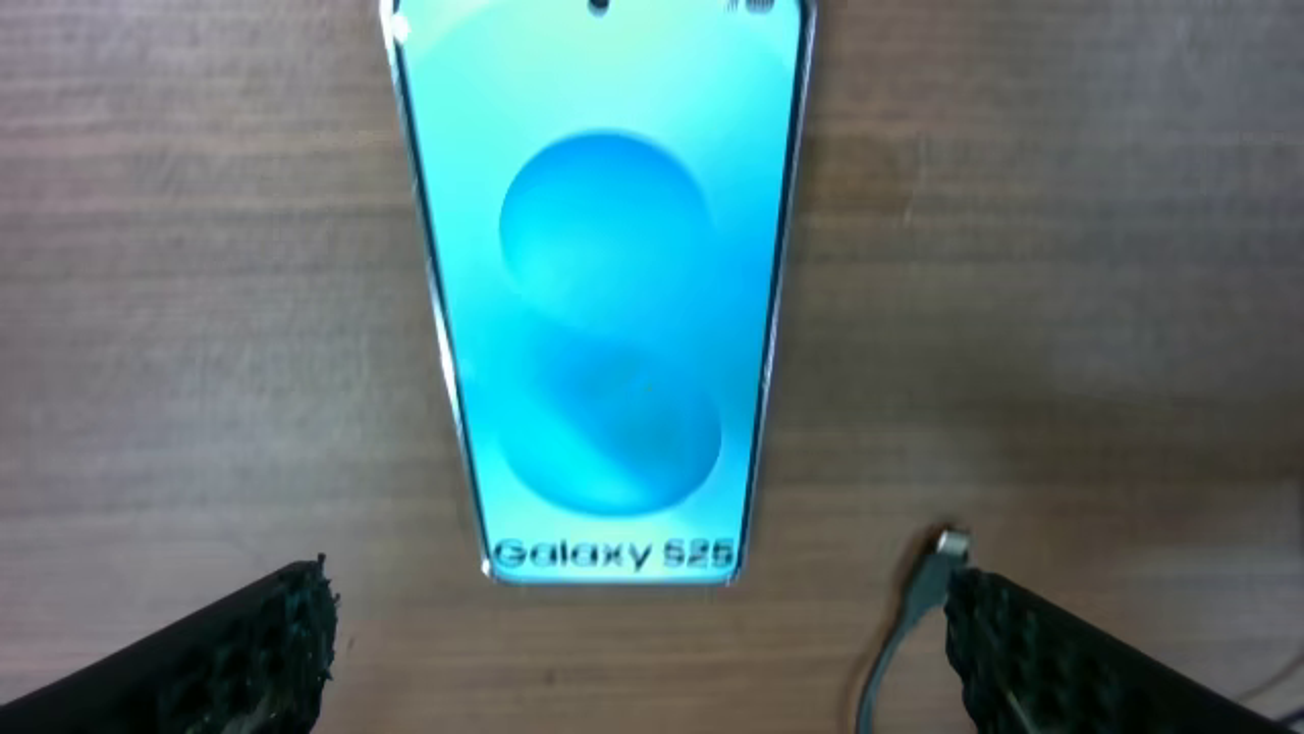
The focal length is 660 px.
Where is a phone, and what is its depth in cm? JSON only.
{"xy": [600, 113], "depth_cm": 11.6}
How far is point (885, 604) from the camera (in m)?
0.203
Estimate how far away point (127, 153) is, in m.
0.124
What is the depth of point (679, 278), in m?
0.133
